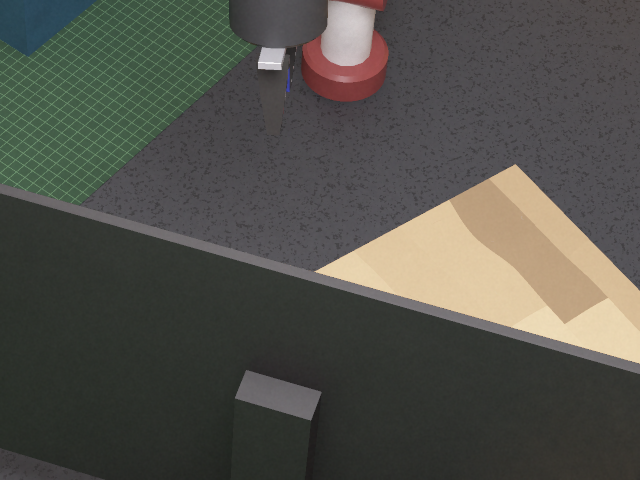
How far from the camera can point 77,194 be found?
2.91 m

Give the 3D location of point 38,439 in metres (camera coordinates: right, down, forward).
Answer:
(-0.218, 0.154, 1.573)

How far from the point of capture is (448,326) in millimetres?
1307

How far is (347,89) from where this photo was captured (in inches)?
76.12

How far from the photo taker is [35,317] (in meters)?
1.44

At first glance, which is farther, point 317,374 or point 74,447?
point 74,447

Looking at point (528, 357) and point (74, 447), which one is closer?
point (528, 357)

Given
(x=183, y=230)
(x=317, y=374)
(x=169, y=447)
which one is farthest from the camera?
(x=183, y=230)

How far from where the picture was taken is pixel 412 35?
2.01m

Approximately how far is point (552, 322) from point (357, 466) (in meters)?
0.39

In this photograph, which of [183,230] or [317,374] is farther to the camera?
[183,230]

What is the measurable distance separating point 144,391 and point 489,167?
0.55 metres

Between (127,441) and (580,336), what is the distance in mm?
461

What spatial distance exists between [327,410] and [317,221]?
45.7 cm

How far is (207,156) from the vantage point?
1.90 meters

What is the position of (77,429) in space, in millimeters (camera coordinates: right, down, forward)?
(-184, 144, 1544)

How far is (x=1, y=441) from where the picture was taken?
1592mm

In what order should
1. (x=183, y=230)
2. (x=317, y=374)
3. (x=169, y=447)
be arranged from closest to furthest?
(x=317, y=374), (x=169, y=447), (x=183, y=230)

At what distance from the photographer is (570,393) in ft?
4.34

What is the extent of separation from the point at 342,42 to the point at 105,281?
23.23 inches

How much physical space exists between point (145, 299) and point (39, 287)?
0.267 feet

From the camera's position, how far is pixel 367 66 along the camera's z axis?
1.94 m

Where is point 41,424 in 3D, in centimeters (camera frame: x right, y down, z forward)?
(-21.3, 14.1, 155.4)
